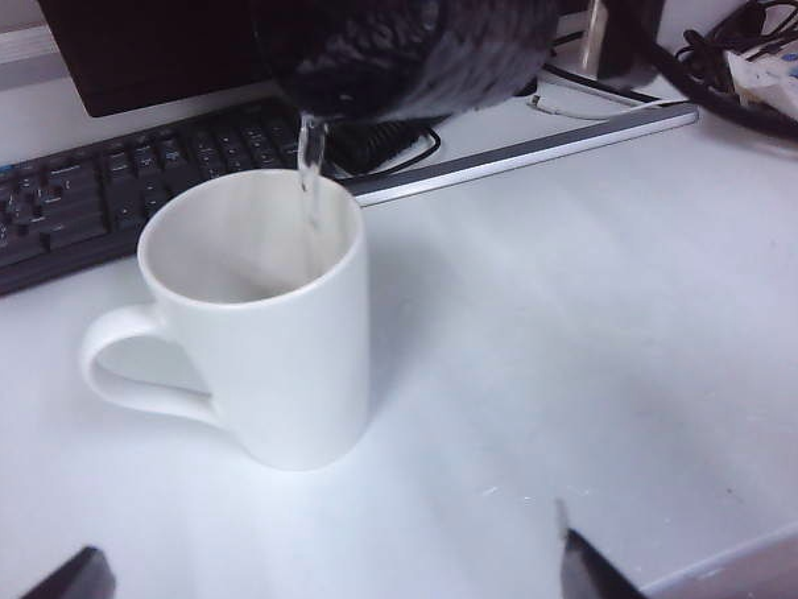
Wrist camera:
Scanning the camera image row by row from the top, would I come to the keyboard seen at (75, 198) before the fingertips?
yes

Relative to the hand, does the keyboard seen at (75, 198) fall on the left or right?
left

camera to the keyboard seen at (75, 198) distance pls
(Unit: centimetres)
41.8

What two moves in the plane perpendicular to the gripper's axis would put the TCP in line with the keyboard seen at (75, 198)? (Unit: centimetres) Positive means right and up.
[-21.1, -5.0]

